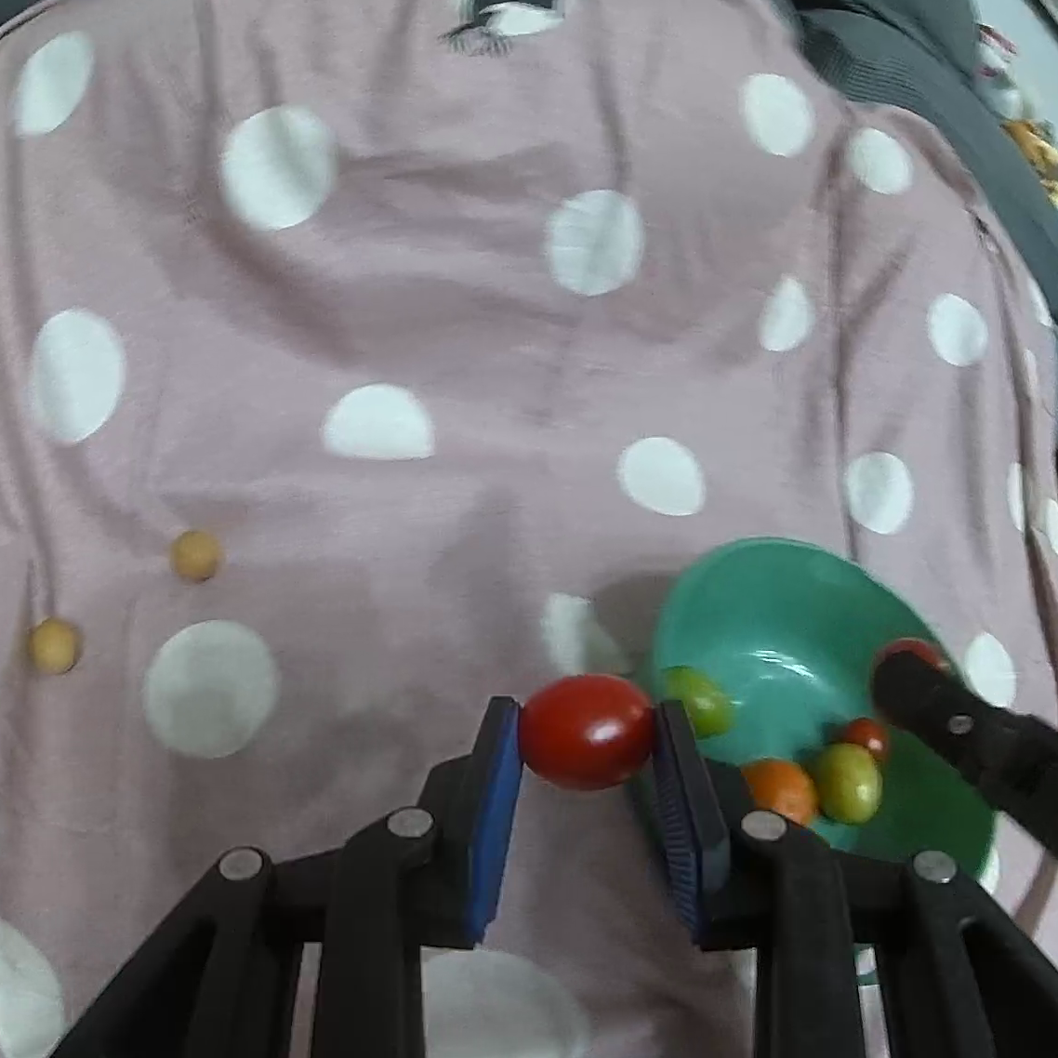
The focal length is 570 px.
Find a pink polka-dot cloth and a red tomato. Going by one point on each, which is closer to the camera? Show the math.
Pink polka-dot cloth: pixel (481, 298), depth ≈ 31.0 cm
Red tomato: pixel (589, 727), depth ≈ 11.1 cm
Compare the depths: 11.1 < 31.0
Closer to the camera: red tomato
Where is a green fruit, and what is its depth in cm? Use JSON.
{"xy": [848, 777], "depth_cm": 25.9}
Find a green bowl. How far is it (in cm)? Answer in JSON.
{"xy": [786, 622], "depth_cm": 31.2}
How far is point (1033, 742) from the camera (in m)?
0.069
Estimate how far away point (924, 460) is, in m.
0.435
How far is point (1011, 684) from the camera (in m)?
0.406
